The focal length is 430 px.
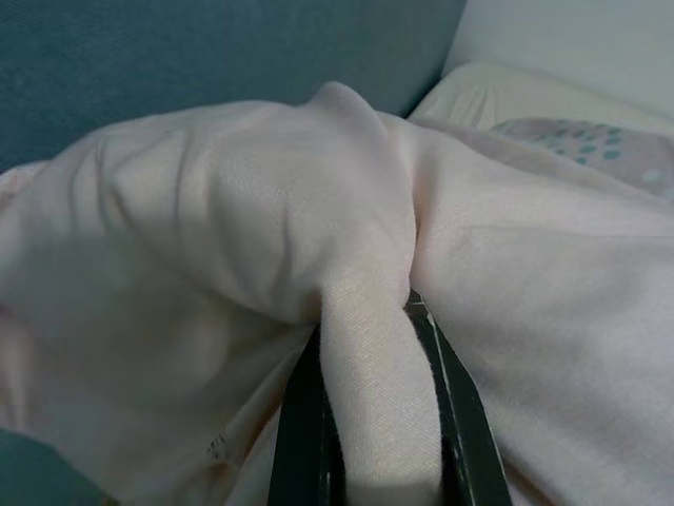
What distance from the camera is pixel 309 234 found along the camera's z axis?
0.262 ft

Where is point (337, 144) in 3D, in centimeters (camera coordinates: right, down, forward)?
(-0.1, -2.6, 10.3)

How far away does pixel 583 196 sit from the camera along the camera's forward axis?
12.2 cm

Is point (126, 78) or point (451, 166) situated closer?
point (451, 166)

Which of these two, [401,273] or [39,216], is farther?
[39,216]

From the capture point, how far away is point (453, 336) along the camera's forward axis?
92 millimetres

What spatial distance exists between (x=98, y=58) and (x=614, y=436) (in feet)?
0.644

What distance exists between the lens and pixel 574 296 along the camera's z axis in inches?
3.53

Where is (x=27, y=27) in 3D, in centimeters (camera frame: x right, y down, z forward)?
(-9.9, -7.1, 13.6)

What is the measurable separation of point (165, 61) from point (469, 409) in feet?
0.632

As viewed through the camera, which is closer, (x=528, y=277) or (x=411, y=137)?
(x=528, y=277)

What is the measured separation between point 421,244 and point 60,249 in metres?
0.103

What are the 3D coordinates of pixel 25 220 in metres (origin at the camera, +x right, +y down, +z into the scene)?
(-0.092, -0.009, 0.124)

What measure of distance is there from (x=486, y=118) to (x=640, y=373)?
0.790 meters

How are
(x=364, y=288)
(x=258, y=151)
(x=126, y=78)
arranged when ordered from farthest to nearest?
(x=126, y=78) > (x=258, y=151) > (x=364, y=288)

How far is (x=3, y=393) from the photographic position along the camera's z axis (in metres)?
0.150

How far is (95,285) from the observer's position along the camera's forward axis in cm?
12.4

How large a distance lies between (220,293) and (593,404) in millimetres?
83

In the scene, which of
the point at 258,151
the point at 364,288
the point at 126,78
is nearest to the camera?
the point at 364,288

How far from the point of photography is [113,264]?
119 mm

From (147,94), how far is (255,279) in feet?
0.469

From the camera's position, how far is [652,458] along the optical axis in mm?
73

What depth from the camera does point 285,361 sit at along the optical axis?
3.74 inches
